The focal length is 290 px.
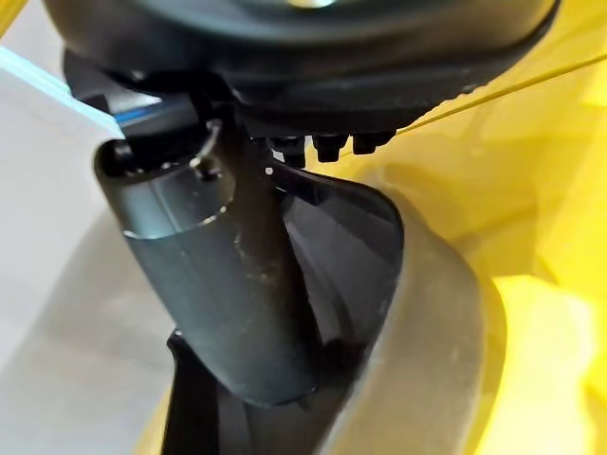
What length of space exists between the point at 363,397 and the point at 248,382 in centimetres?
3.9

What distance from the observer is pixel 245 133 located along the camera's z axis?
62 mm

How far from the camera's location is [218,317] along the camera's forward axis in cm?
7.0

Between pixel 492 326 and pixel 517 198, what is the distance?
0.050 m

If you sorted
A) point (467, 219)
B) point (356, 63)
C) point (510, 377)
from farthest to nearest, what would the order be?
point (467, 219) > point (510, 377) > point (356, 63)

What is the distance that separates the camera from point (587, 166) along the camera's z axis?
0.306 ft

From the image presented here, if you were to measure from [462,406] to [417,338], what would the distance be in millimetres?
27

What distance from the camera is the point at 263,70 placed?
4.7cm

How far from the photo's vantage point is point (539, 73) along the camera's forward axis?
12.0 centimetres

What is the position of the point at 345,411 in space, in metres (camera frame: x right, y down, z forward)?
(0.009, 0.038, 0.063)

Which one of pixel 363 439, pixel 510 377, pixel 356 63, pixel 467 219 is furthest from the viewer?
pixel 467 219

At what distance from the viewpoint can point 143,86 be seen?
52 millimetres

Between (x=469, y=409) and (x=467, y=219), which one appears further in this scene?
(x=467, y=219)

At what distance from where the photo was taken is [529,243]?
0.100 metres

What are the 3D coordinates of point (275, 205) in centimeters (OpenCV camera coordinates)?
(-0.7, -0.8, 7.0)

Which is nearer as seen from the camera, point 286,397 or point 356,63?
point 356,63

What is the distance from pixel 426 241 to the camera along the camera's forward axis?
0.318ft

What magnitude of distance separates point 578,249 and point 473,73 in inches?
2.98

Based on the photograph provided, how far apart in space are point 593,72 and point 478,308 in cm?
9.6

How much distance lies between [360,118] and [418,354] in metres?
0.060

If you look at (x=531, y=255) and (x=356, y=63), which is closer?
(x=356, y=63)

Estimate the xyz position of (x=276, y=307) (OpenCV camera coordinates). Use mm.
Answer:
(-7, 19, 75)

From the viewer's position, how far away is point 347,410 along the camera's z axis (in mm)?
63
